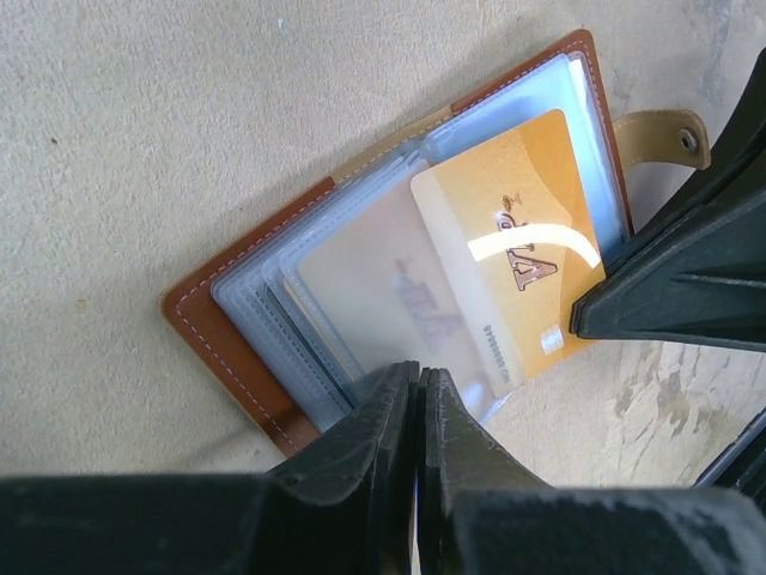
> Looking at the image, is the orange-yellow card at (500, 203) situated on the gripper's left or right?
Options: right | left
right
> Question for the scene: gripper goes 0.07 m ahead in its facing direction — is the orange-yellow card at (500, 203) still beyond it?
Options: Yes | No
No
